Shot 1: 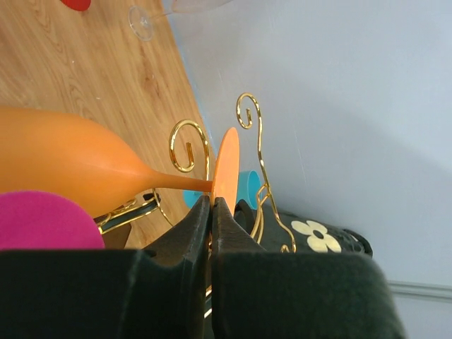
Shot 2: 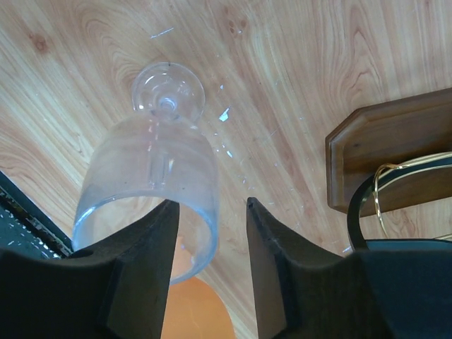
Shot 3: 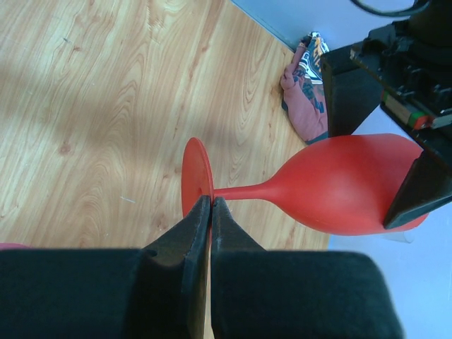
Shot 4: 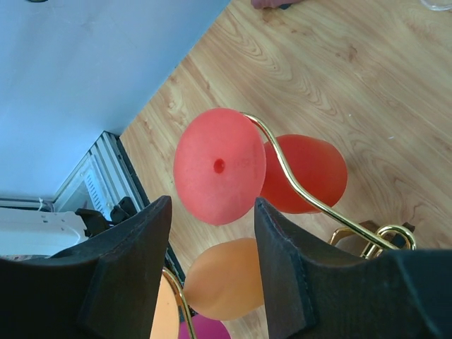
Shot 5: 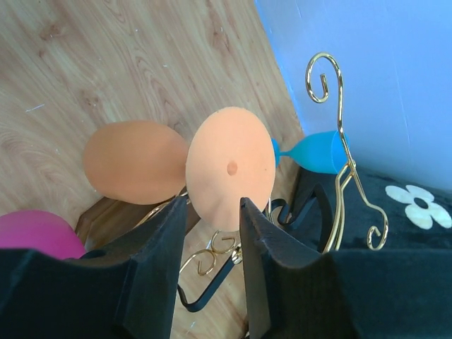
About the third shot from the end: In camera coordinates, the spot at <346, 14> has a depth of 53cm.
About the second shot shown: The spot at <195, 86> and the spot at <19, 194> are 22cm apart.
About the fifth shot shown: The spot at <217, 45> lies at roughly 52cm from the camera.
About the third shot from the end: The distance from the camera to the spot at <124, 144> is 39cm.
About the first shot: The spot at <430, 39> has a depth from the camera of 50cm.
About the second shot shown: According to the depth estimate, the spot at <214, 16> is 24cm from the camera.
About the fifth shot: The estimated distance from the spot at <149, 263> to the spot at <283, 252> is 4cm.
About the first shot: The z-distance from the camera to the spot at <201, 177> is 72cm.
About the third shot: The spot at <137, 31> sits 40cm from the camera.
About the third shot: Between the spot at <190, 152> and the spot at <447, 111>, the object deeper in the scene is the spot at <190, 152>.
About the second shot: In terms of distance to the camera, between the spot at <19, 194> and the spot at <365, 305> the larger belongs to the spot at <19, 194>.
